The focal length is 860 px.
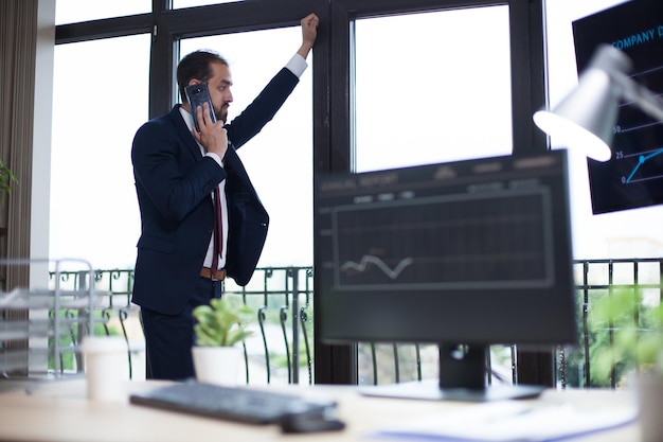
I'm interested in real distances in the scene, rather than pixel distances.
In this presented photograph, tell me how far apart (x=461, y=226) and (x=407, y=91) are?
1.94 m

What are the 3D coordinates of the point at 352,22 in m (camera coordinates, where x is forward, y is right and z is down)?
(3.47, 0.08, -0.80)

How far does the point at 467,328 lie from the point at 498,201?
0.75 ft

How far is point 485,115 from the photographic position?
10.7 ft

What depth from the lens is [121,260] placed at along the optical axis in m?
3.95

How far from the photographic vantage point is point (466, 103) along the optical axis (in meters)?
3.29

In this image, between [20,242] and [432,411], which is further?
[20,242]

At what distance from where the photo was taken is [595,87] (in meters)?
1.59

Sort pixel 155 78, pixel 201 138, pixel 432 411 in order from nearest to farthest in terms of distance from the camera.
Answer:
pixel 432 411
pixel 201 138
pixel 155 78

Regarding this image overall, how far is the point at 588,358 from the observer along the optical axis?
3.47 meters

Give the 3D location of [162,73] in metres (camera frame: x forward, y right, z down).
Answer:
(3.79, -0.75, -0.65)

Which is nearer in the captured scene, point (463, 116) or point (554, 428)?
point (554, 428)

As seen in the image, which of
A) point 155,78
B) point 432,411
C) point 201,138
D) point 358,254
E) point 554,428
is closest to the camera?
point 554,428

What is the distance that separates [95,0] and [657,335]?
11.6ft

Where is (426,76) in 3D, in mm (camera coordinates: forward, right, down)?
(3361, 371, -564)

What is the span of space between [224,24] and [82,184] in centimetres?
105

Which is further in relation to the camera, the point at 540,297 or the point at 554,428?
the point at 540,297

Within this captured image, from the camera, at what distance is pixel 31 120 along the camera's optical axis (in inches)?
156

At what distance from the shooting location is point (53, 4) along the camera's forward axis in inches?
160

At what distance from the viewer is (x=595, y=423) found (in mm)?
1174

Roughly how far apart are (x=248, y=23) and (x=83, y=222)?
4.05 ft

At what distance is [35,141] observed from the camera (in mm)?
3971

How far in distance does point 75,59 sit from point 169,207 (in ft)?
5.27
